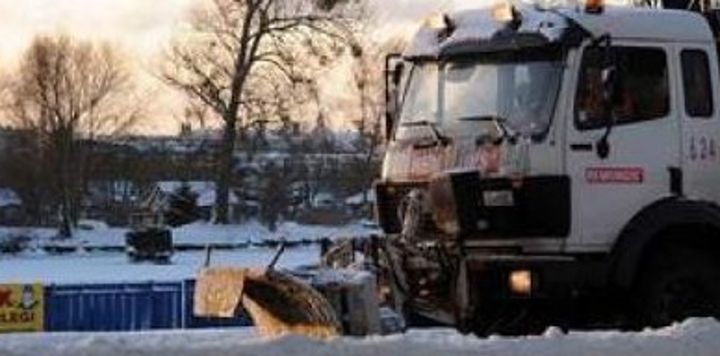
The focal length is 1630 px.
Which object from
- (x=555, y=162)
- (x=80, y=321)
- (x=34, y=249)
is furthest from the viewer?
(x=34, y=249)

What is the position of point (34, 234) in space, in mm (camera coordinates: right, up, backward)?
(-13286, -2311, -67110)

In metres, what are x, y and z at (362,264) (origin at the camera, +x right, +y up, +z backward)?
(0.02, -0.69, -13.10)

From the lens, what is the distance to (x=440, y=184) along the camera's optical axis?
12688 millimetres

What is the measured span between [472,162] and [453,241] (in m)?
0.64

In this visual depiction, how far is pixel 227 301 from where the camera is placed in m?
12.5

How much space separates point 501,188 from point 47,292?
1395 centimetres

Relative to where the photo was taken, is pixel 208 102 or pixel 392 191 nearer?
pixel 392 191

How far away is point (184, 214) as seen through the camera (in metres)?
60.3

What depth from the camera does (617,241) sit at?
41.6 feet

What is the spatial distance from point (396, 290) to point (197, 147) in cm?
6249

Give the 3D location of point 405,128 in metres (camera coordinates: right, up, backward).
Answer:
(0.38, 0.41, -13.59)

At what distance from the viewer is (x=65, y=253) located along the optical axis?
60.4 meters

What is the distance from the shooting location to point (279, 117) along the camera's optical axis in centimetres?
6617

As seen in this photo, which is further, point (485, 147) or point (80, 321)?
point (80, 321)

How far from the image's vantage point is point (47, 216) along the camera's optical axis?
262 feet

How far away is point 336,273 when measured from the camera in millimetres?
12313

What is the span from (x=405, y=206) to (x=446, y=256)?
73 centimetres

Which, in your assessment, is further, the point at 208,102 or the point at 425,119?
the point at 208,102

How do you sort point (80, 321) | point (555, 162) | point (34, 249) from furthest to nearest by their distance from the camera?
point (34, 249) → point (80, 321) → point (555, 162)

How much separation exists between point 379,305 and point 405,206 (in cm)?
121

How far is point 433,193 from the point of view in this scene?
12.8 metres

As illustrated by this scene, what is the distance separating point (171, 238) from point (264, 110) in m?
12.3
